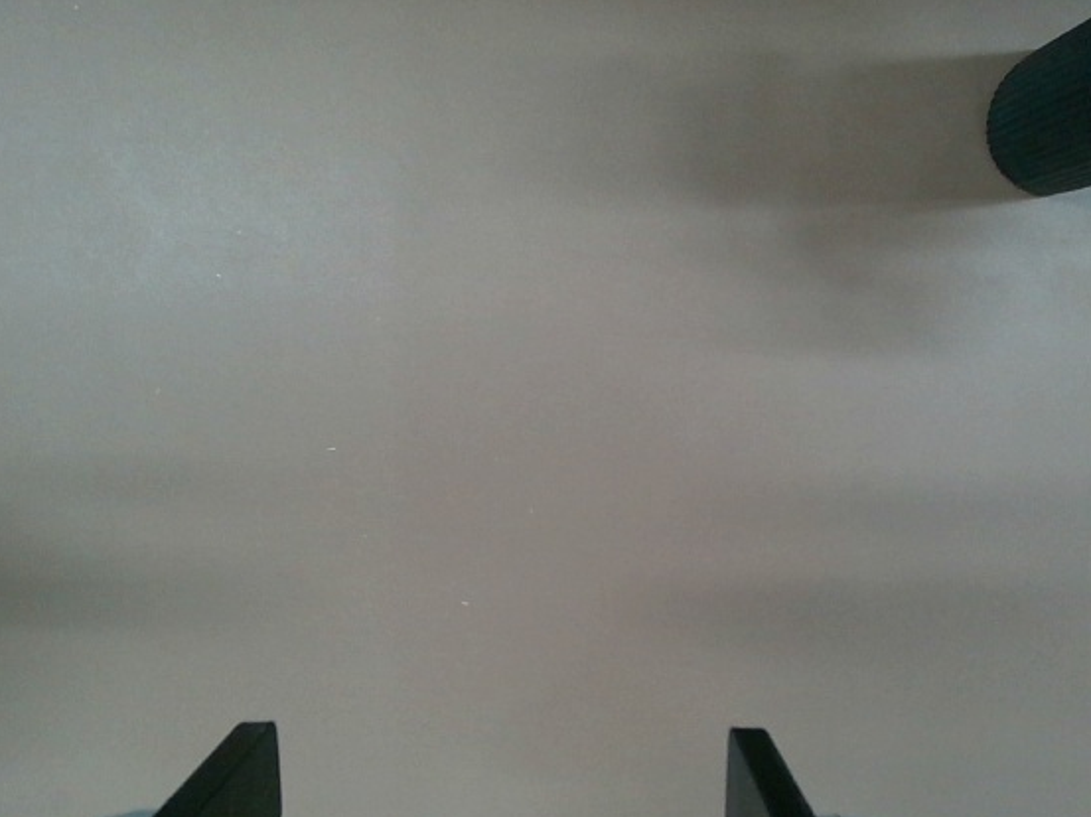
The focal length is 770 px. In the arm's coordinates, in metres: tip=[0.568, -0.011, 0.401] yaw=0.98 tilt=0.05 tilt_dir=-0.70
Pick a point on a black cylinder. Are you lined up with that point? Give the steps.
Black cylinder: at (1090, 111)
Spot straight below the gripper: (543, 462)
Offset right in the picture ≈ 0.294 m
Offset up in the picture ≈ 0.203 m
Picture right, in the arm's axes = (cos(yaw), sin(yaw)) = (cos(0.98), sin(0.98)) = (0.557, 0.830)
Picture up, in the arm's axes = (-sin(yaw), cos(yaw)) = (-0.830, 0.557)
Move = offset right × picture right + offset up × picture up = 0.294 × (0.557, 0.830) + 0.203 × (-0.830, 0.557) = (-0.005, 0.357) m
Goal = tip + move = (0.568, -0.011) + (-0.005, 0.357) = (0.563, 0.346) m
Distance to move = √((-0.005)² + 0.357²) = 0.357 m
Lined up (within 0.02 m)? 0.357 ≥ 0.02, so no
